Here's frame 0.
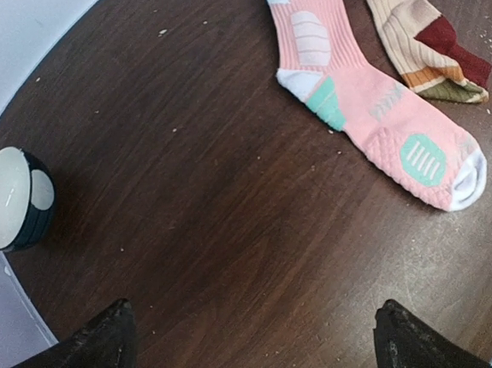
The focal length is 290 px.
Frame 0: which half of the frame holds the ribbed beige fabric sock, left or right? right
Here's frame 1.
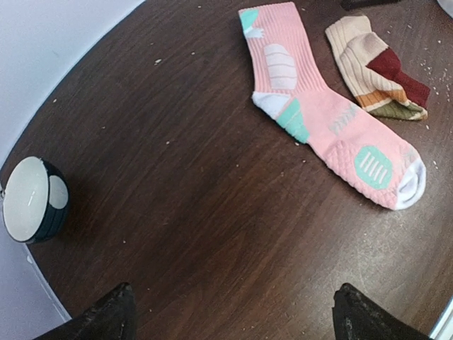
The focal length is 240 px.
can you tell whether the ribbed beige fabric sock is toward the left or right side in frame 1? right
